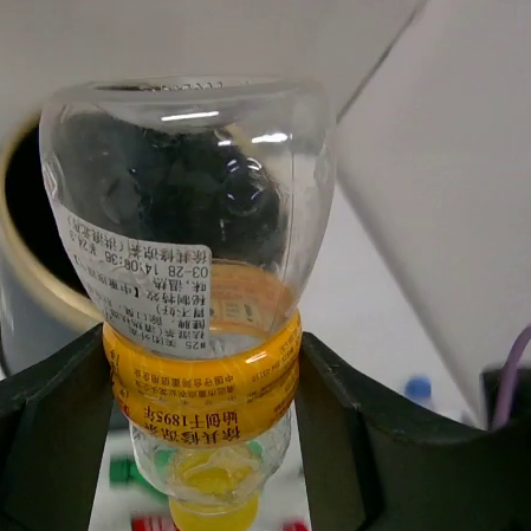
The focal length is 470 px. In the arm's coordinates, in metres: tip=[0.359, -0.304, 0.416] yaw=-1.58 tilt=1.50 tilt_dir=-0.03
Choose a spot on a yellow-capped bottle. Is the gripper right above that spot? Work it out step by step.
Yellow-capped bottle: at (190, 183)
Spot straight below the gripper: (204, 340)
Offset right in the picture: about -0.025 m
Offset up in the picture: about 0.001 m
Picture right, in the arm's axes = (cos(yaw), sin(yaw)) = (cos(-1.58), sin(-1.58)) = (-0.009, -1.000)
Picture up, in the arm's axes = (-sin(yaw), cos(yaw)) = (1.000, -0.009)
Move = offset right * picture right + offset up * picture up = -0.025 * (-0.009, -1.000) + 0.001 * (1.000, -0.009) = (0.001, 0.025) m
Goal = tip + move = (0.359, -0.304) + (0.001, 0.025) = (0.360, -0.279) m
Length of the move = sqrt(0.001^2 + 0.025^2) = 0.025 m
Lined up (within 0.02 m)? 0.025 >= 0.02, so no
